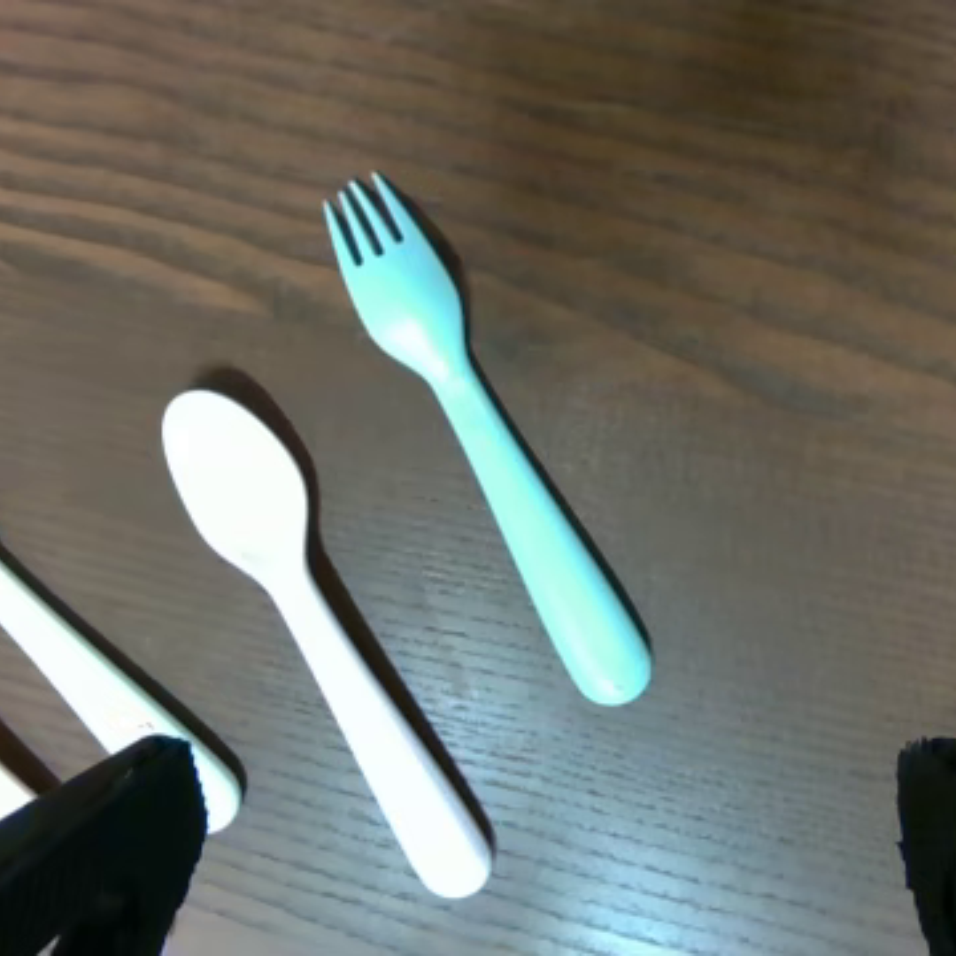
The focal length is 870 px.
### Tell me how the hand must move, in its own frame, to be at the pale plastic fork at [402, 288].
Left by 1.4 in; up by 0.7 in; forward by 6.1 in

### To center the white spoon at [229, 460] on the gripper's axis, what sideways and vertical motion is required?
Left by 3.3 in; down by 1.0 in

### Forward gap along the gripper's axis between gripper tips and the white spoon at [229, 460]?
5.6 in

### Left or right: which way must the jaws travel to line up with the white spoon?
Left

